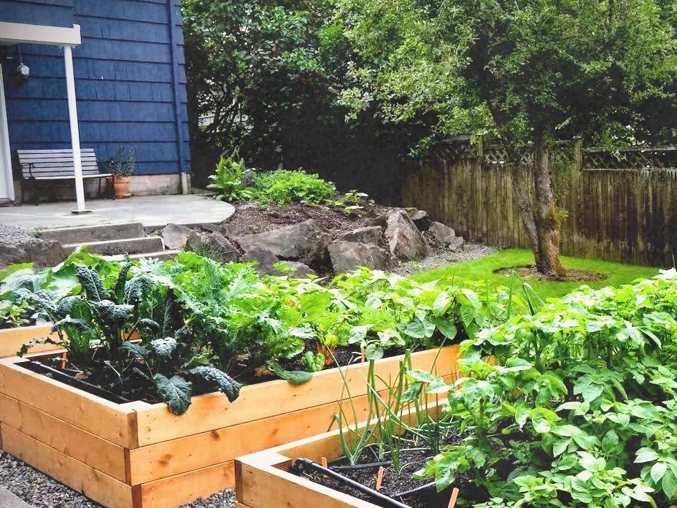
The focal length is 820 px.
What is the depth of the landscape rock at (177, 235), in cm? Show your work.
Edges: (160, 232), (194, 232)
Real size: about 32.4 cm
Apparent size = 194 - 160 = 34 px
Distance = focal length * real size / apparent size = 820 * 32.4 / 34 = 781.4 cm
